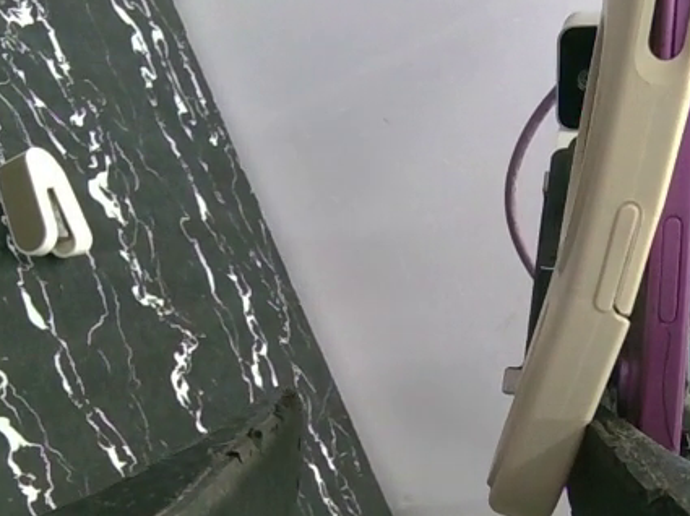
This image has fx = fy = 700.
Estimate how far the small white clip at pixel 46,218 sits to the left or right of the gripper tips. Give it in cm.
23.3 cm left.
